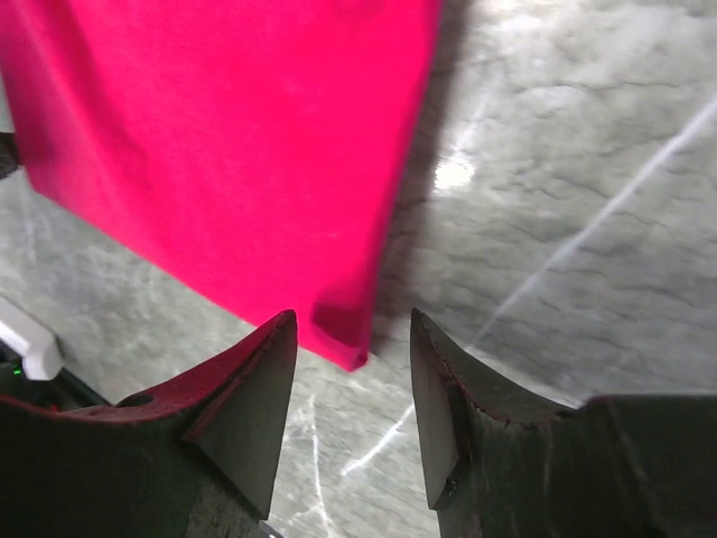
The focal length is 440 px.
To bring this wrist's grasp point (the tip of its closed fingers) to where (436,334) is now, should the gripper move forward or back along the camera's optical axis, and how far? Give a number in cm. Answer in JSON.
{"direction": "back", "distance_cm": 2.9}

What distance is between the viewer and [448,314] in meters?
0.150

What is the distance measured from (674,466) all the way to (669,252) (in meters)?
0.095

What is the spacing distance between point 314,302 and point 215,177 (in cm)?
5.9

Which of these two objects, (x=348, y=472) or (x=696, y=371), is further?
(x=348, y=472)

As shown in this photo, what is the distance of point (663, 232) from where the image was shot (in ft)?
0.349

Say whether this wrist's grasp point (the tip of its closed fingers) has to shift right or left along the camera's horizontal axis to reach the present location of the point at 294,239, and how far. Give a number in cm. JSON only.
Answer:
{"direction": "left", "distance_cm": 2.0}

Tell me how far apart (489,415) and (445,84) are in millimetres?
92

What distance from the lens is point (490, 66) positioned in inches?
4.44

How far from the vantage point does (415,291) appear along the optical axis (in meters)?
0.154

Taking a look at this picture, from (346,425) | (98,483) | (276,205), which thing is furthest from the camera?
(346,425)

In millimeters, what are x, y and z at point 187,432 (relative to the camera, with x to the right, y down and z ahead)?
(-26, 24, 63)

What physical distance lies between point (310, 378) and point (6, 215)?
0.969ft

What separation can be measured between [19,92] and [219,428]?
0.224m

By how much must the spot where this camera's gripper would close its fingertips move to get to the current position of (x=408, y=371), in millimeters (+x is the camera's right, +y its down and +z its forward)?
(21, 22, 22)

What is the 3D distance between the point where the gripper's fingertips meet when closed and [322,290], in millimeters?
17

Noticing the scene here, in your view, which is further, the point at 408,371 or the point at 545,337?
the point at 408,371

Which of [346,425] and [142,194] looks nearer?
[142,194]

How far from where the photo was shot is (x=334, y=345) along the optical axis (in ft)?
0.540

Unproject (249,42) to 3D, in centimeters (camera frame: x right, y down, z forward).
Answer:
(-3.6, -6.8, 13.2)

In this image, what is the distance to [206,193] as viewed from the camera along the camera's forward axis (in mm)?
168

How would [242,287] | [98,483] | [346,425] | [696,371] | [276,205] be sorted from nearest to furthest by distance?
1. [98,483]
2. [696,371]
3. [276,205]
4. [242,287]
5. [346,425]

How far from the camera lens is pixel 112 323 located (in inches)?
12.00

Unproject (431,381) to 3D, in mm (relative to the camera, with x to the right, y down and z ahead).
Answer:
(14, 25, 97)

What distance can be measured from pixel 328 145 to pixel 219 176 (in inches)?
2.02

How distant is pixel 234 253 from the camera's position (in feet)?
0.567

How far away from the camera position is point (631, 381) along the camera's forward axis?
0.125 metres
